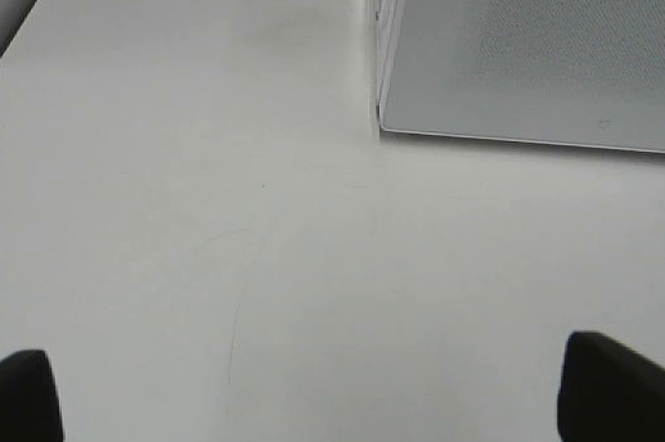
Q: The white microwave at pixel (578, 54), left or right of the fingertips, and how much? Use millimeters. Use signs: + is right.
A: 205
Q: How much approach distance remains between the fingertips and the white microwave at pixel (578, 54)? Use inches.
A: 15.4
